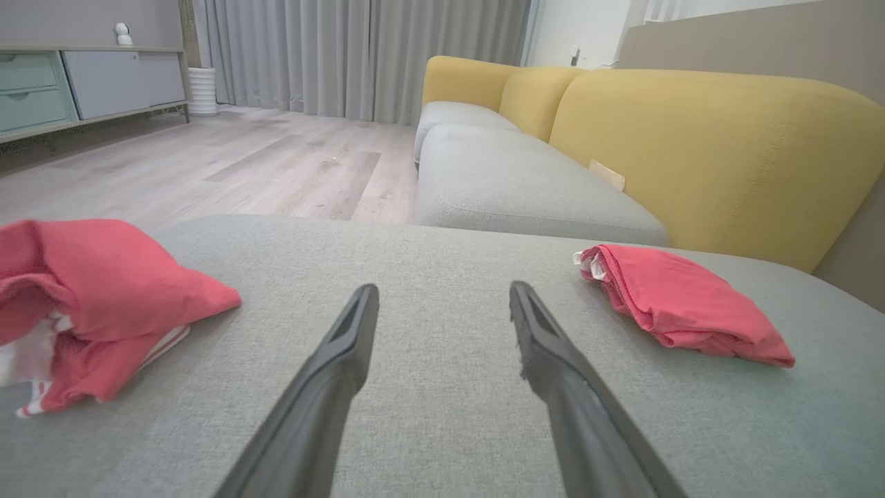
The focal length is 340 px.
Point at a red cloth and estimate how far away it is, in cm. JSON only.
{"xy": [665, 291], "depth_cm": 30.0}
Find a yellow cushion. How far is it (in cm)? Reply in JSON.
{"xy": [744, 153], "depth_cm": 64.4}
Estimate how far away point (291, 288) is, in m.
0.317
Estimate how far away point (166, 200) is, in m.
1.320
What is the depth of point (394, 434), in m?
0.211
